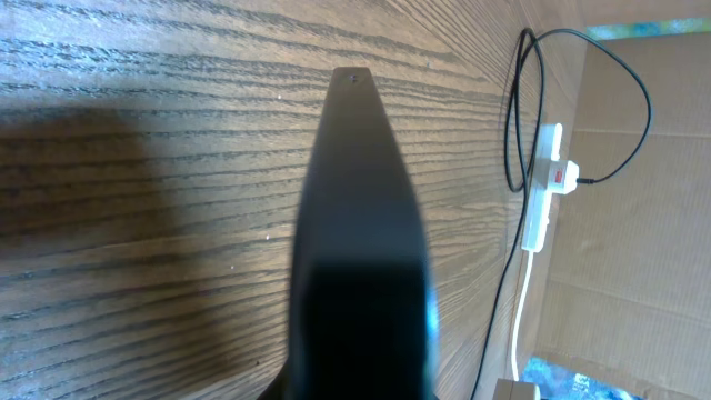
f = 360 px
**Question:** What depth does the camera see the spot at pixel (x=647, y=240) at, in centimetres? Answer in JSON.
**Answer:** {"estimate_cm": 80.4}

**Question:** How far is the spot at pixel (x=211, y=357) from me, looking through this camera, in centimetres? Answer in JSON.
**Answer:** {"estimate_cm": 14.1}

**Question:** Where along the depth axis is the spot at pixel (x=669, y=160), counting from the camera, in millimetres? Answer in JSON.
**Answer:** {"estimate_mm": 777}

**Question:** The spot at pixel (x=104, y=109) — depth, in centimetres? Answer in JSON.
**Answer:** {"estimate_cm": 9.9}

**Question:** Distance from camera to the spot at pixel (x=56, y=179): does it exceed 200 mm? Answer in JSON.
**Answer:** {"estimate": false}

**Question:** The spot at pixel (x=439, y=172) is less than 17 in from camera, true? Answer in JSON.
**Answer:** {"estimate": true}

